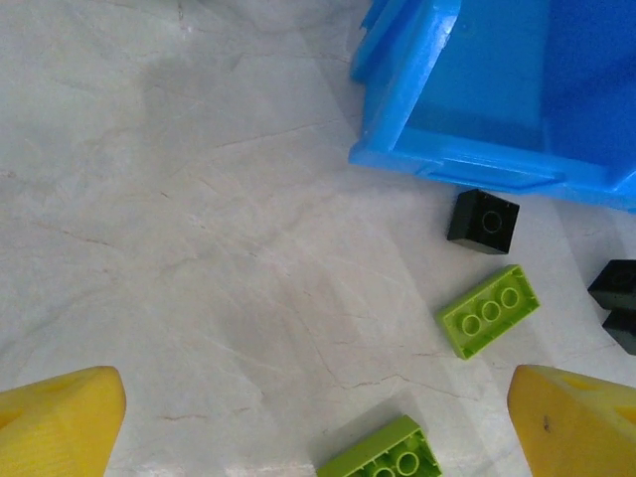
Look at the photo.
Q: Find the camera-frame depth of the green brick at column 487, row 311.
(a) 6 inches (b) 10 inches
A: (b) 10 inches
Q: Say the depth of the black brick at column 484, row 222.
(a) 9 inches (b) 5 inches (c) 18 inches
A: (a) 9 inches
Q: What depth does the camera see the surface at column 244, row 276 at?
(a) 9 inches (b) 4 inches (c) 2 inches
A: (a) 9 inches
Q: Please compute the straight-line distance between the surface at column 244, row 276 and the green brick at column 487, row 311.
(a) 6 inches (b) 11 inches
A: (a) 6 inches
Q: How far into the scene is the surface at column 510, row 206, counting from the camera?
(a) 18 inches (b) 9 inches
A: (b) 9 inches
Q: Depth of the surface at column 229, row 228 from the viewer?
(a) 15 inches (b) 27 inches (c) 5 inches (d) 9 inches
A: (d) 9 inches
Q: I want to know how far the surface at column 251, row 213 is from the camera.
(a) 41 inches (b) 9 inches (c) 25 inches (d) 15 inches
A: (b) 9 inches
